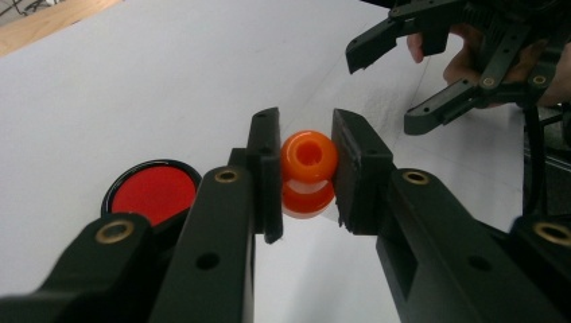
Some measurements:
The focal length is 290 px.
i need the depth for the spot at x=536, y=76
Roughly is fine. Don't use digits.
One hundred fifty-six millimetres.
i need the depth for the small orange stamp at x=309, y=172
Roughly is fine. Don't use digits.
Ninety-nine millimetres.
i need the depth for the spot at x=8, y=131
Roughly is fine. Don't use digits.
Two hundred forty-one millimetres.
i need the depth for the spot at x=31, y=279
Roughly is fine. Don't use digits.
One hundred seventy-five millimetres.
